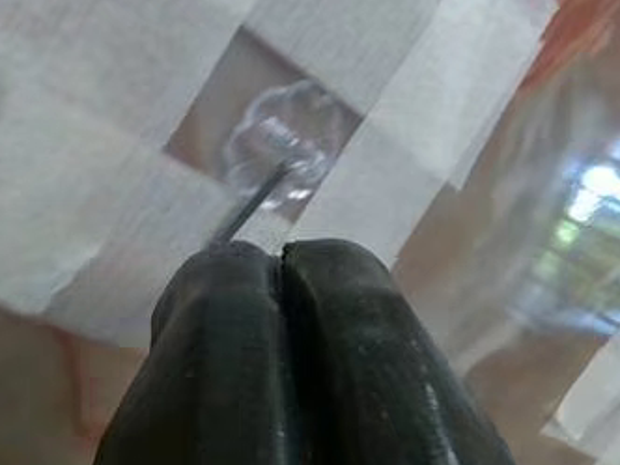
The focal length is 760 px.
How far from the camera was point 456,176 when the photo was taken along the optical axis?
15.4cm

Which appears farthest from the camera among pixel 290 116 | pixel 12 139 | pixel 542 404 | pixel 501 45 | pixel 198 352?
pixel 542 404

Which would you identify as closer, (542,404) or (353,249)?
(353,249)

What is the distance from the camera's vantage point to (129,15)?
94 millimetres

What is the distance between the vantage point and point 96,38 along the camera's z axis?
0.093m

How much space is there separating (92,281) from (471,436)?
0.068m

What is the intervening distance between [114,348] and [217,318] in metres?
0.055

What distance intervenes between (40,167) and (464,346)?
0.420ft

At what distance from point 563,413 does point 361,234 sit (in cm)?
13.7

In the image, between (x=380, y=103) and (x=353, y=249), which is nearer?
(x=353, y=249)

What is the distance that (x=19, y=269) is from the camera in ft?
0.334

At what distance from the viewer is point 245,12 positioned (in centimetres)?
10.4

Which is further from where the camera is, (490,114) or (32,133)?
(490,114)

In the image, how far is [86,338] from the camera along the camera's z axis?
0.117 m

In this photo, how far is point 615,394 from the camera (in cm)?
26.5

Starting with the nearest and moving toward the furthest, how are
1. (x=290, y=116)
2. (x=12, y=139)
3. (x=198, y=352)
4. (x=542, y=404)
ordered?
1. (x=198, y=352)
2. (x=12, y=139)
3. (x=290, y=116)
4. (x=542, y=404)

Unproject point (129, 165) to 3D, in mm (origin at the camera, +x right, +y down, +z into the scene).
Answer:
(-26, -10, 105)

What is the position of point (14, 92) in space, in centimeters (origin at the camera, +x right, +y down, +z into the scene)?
(-3.7, -1.8, 9.0)

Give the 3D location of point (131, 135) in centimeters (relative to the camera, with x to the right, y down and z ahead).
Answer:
(-2.5, -1.4, 10.3)

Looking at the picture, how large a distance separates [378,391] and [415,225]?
93 millimetres

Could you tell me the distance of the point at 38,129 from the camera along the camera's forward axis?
9.4 cm

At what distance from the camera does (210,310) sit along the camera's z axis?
7.5 cm
